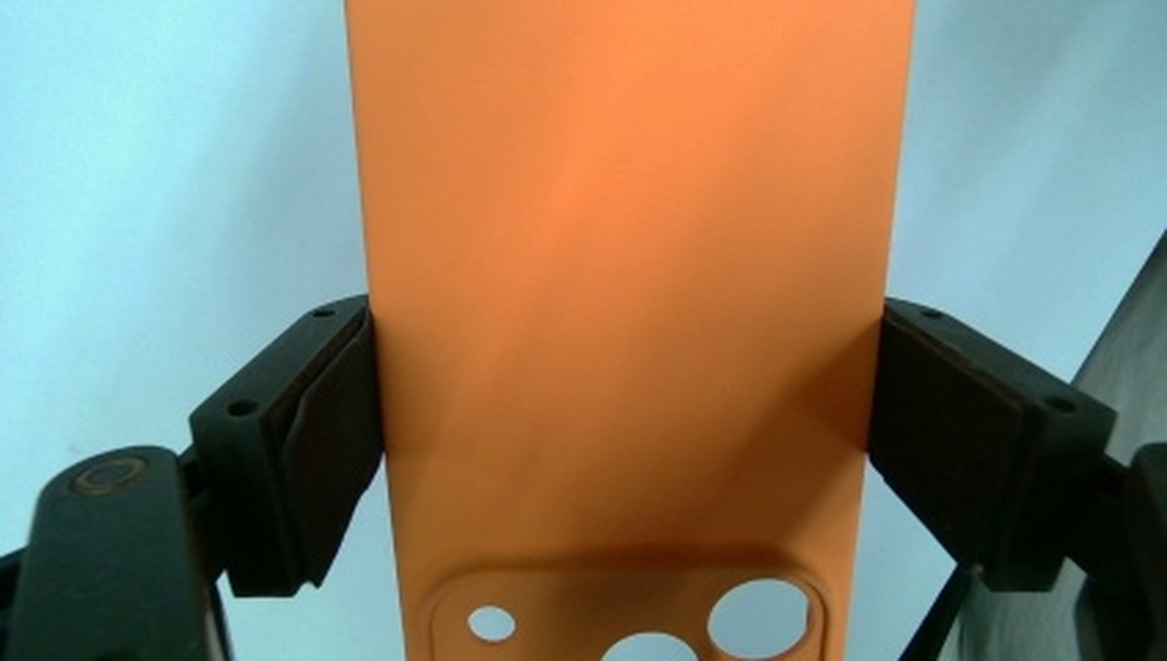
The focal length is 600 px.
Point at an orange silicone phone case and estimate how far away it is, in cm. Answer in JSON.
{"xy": [628, 152], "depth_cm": 7.5}
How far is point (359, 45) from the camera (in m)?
0.071
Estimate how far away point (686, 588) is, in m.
0.093
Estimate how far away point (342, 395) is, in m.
0.076
